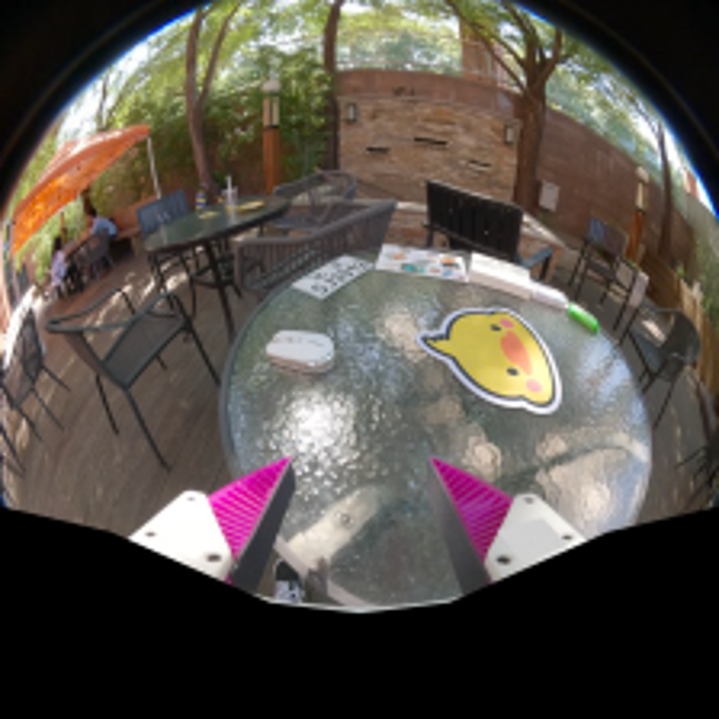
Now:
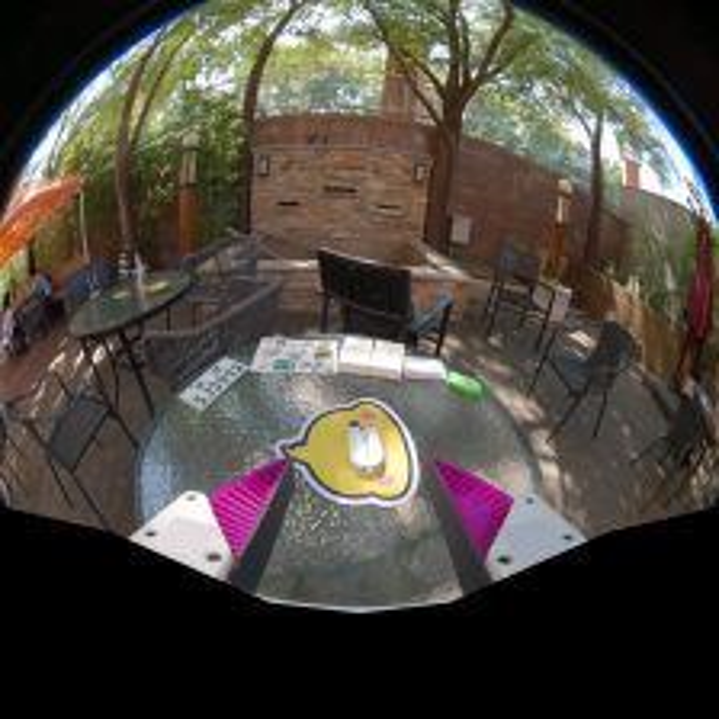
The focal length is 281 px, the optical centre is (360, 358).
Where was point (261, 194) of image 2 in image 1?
[349, 139]
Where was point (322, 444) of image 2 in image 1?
[466, 341]
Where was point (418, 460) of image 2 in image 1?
[559, 374]
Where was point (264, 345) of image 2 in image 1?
[387, 249]
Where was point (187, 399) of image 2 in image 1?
[304, 287]
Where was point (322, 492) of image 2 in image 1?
[472, 388]
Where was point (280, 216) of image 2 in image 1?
[370, 162]
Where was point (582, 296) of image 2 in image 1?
[656, 289]
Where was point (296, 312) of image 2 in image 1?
hidden
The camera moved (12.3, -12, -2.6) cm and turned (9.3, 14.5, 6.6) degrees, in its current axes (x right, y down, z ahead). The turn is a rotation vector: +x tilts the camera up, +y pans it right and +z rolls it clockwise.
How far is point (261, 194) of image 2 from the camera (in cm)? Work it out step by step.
In image 1: (349, 139)
Lens distortion: too large to triangulate
Estimated depth: about 336.6 cm
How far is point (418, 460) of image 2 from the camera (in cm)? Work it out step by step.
In image 1: (559, 374)
Lens distortion: too large to triangulate
Estimated depth: about 46.6 cm
